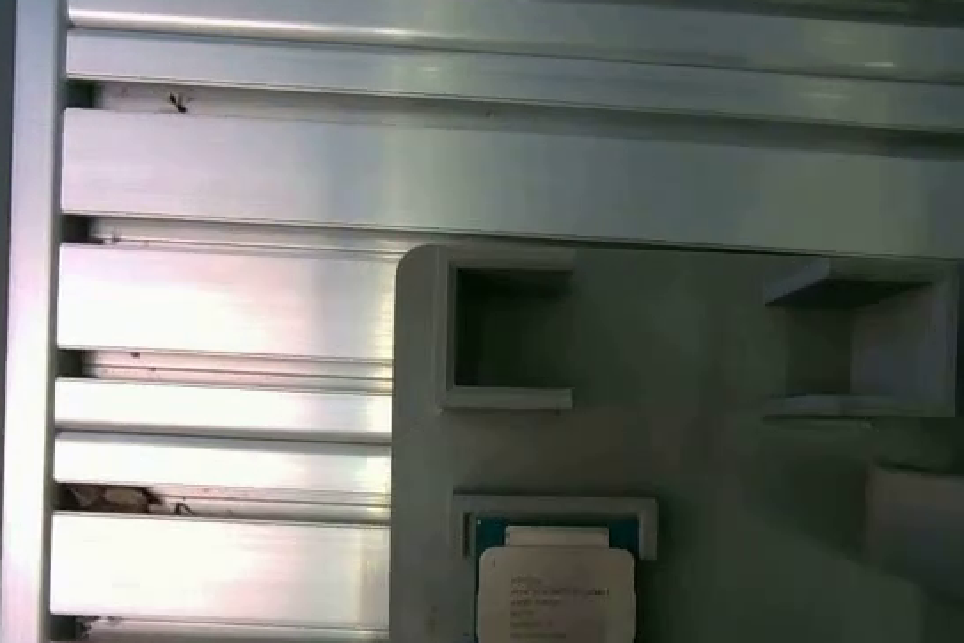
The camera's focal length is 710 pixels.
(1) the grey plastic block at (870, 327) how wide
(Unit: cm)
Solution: Approximately 4.6 centimeters.
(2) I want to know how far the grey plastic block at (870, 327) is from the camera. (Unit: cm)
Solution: Approximately 19.4 centimeters.
